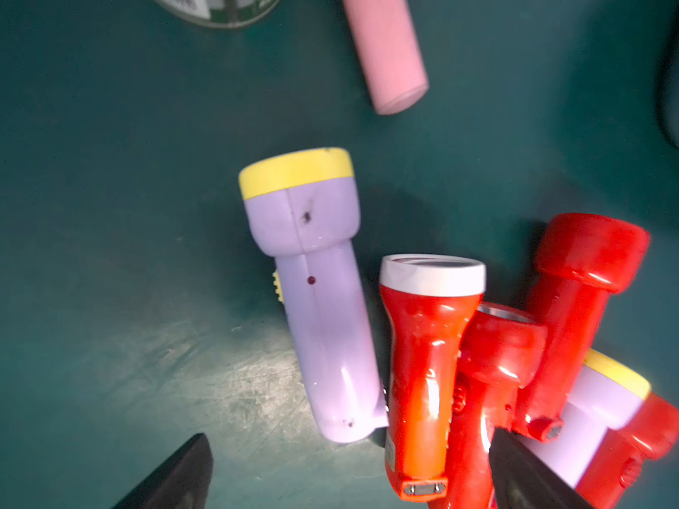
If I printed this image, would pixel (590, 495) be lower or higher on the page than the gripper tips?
lower
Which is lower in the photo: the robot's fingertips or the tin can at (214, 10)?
the robot's fingertips
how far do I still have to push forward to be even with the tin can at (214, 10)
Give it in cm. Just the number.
7.7
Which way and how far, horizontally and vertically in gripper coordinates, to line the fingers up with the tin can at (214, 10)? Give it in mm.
51 left / 120 up
